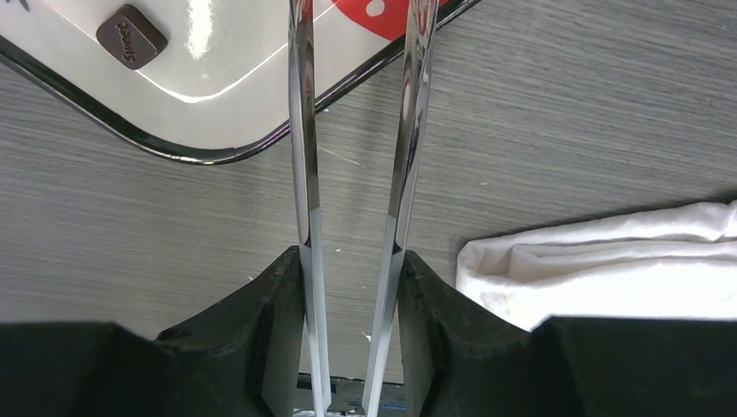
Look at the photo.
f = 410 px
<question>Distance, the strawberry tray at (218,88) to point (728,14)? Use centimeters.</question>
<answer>18.5 cm</answer>
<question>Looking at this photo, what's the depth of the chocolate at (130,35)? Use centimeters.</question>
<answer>13.9 cm</answer>
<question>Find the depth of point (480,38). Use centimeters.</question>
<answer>15.1 cm</answer>
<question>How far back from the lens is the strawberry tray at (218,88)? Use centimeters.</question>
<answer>16.1 cm</answer>
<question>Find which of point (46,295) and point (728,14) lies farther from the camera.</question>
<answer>point (46,295)</answer>
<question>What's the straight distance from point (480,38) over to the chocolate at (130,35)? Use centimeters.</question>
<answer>12.3 cm</answer>
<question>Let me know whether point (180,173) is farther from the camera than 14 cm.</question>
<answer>yes</answer>
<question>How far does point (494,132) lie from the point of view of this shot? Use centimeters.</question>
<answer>18.3 cm</answer>
